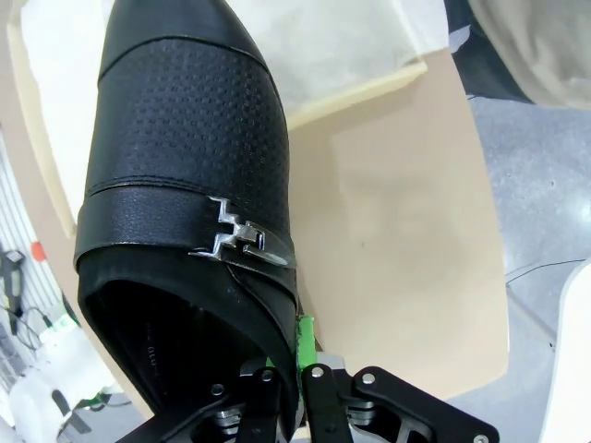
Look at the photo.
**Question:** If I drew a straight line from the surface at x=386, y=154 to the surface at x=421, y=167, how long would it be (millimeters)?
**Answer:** About 41 mm.

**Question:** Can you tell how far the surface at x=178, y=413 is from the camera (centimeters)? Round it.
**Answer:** The surface at x=178, y=413 sits about 9 cm away.

